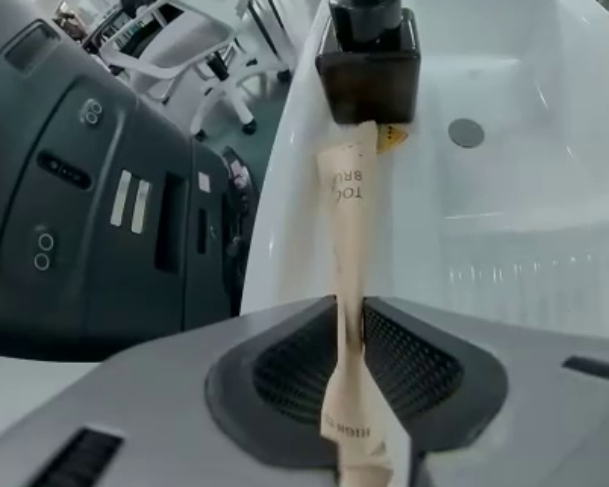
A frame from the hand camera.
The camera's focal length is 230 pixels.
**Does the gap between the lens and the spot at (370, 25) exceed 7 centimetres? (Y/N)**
Y.

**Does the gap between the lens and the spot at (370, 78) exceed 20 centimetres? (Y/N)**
N.

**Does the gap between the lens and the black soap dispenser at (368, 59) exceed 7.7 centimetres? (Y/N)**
Y.

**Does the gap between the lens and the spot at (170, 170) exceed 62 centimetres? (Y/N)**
N.

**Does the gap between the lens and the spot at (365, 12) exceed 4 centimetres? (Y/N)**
Y.

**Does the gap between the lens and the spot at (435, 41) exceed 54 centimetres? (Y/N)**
N.

